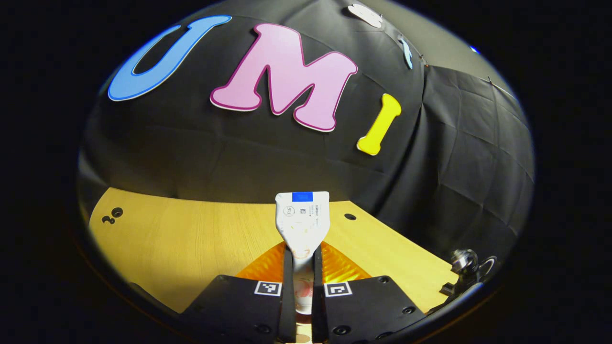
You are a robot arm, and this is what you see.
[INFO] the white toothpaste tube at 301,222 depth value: 0.12 m.
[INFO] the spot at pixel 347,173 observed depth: 0.58 m.
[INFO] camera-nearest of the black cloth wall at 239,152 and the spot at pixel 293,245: The spot at pixel 293,245.
